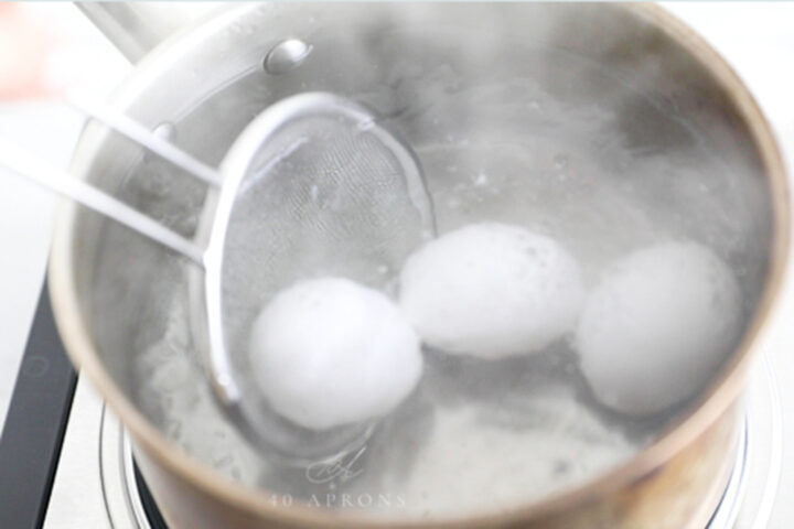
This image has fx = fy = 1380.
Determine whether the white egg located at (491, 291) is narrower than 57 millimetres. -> yes
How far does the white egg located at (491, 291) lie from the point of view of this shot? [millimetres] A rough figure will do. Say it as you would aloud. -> four hundred sixteen millimetres
